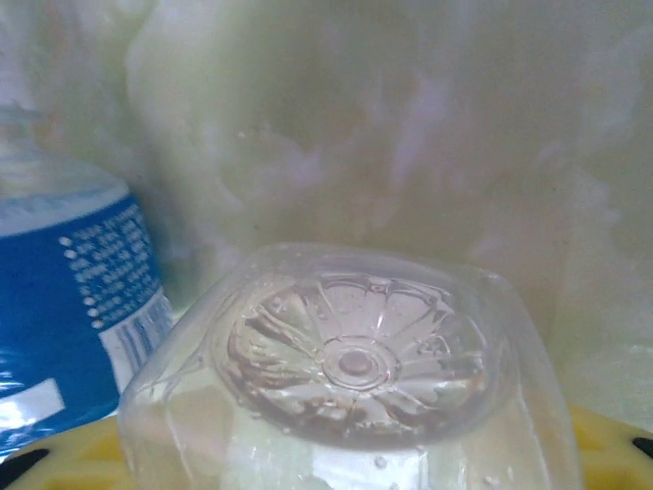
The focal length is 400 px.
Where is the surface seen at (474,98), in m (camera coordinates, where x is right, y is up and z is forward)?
(0.028, 0.028, 0.076)

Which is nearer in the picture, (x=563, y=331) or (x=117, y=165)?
(x=563, y=331)

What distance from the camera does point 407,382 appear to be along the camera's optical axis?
0.270 ft

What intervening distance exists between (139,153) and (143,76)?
0.021m

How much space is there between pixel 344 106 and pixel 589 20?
0.045 meters

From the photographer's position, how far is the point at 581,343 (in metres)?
0.085

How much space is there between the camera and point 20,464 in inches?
2.36

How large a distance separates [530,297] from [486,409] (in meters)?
0.027

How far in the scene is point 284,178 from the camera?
0.319 feet

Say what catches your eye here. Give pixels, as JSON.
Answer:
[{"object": "clear bottle", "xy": [352, 378]}]

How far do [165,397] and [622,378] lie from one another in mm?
96

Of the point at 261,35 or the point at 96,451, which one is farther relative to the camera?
the point at 261,35

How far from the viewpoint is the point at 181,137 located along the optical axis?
0.343 feet

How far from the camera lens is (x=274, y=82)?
3.54 inches

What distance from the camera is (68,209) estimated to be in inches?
3.30

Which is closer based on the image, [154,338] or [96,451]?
[96,451]

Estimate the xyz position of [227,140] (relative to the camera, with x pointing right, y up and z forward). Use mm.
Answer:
(-26, 26, 100)

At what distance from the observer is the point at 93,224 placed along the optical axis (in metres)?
0.086
